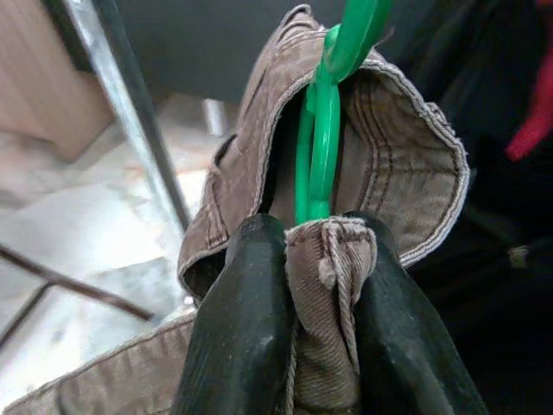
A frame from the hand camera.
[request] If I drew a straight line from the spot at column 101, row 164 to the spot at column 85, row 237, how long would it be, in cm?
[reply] 24.1 cm
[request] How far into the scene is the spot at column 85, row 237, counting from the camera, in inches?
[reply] 33.2 in
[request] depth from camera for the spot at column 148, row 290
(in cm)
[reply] 77.0 cm
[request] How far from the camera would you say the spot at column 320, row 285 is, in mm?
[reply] 59 mm
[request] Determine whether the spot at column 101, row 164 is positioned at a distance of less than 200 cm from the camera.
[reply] Yes
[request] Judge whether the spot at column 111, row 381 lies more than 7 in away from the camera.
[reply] No
